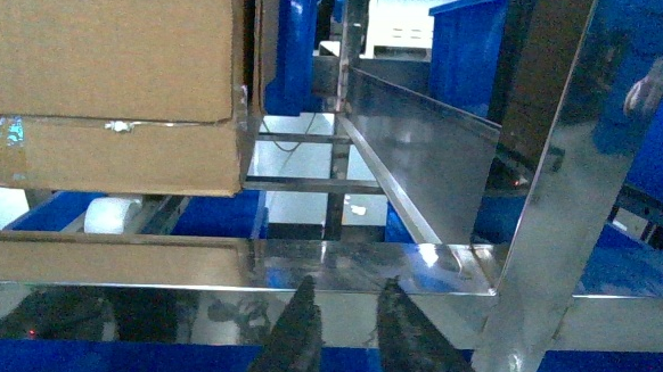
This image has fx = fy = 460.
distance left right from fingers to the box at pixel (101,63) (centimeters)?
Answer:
12.0 cm left
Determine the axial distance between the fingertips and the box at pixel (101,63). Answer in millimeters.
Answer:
about 164 mm
